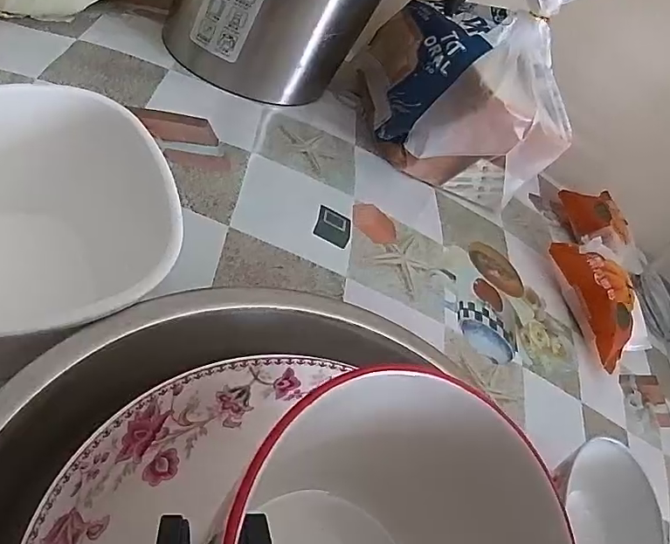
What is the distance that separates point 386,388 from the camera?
134 millimetres

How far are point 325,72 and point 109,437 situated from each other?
0.299 meters

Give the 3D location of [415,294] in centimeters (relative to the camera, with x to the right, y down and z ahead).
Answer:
(4.6, 1.2, 30.7)

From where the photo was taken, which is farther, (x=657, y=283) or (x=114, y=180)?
(x=657, y=283)

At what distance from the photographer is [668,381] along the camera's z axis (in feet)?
1.517

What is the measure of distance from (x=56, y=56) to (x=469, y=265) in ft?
0.964

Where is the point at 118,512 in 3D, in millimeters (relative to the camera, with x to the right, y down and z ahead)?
(-58, 65, 126)

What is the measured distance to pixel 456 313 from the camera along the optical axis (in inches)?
12.54

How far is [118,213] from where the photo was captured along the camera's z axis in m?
0.192

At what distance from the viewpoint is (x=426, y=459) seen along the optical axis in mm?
151

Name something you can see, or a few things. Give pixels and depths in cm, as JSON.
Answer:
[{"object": "squarish white bowl", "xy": [10, 230], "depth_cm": 20.2}]

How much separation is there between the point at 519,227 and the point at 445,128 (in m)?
0.138

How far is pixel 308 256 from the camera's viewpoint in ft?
0.920

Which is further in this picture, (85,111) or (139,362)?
(85,111)

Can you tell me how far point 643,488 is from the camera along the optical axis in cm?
25.4

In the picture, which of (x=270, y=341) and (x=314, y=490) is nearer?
(x=314, y=490)

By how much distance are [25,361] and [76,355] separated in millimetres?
29

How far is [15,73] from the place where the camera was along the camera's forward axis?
259 mm
